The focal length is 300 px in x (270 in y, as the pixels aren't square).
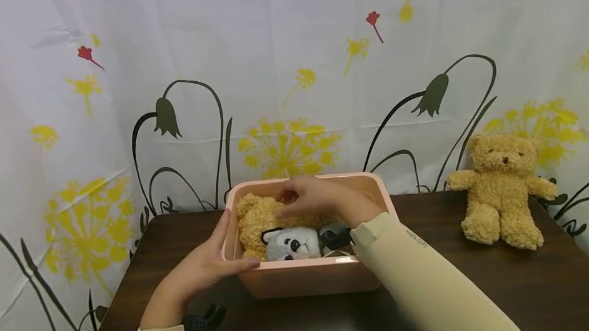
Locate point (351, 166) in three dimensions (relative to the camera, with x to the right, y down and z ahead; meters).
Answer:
(0.147, 0.004, 0.787)

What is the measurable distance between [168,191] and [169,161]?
0.397 feet

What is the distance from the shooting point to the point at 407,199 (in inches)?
33.59

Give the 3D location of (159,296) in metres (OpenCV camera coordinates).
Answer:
(-0.195, 0.210, 0.448)

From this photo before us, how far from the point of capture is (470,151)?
2.537 ft

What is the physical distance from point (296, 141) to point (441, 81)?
1.173 ft

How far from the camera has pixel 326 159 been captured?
0.773m

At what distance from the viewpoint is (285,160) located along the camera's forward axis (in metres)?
0.769

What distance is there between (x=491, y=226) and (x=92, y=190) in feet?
2.756

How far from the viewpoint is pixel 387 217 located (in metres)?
0.467

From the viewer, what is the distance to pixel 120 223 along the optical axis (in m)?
0.682

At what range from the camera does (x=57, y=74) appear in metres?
0.522

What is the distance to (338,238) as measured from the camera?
0.506 meters

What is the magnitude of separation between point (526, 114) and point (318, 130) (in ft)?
1.603

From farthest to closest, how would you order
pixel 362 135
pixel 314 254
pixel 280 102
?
pixel 362 135
pixel 280 102
pixel 314 254

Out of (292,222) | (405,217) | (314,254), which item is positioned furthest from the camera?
(405,217)

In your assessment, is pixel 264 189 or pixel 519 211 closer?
pixel 264 189

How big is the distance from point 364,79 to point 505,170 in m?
0.407

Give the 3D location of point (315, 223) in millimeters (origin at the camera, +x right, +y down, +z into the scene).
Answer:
(40, 123, 592)

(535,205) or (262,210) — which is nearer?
(262,210)

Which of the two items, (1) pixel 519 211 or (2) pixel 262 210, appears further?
(1) pixel 519 211

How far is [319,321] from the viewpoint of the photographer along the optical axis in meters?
0.622

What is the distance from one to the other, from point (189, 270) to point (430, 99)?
0.628 meters
